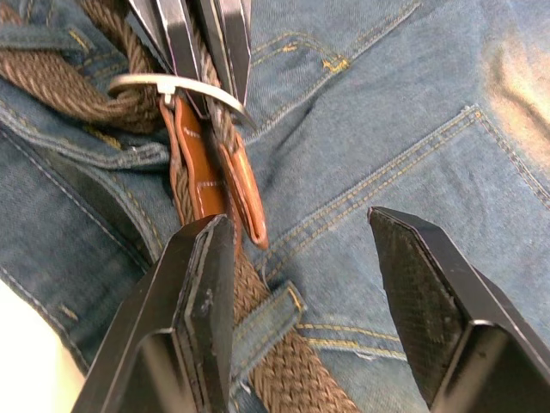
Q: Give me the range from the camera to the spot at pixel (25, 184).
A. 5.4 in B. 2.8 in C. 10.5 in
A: A
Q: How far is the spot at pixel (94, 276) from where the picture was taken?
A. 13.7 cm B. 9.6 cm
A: A
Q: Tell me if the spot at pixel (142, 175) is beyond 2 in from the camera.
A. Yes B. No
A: A
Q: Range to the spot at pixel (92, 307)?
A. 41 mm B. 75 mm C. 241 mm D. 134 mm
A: D
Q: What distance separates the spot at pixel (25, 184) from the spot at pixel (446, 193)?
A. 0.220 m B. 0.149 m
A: A
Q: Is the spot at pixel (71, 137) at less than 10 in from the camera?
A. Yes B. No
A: A
